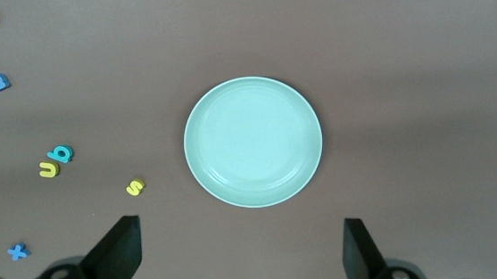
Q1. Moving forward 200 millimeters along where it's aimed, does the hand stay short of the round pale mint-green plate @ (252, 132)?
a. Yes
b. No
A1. a

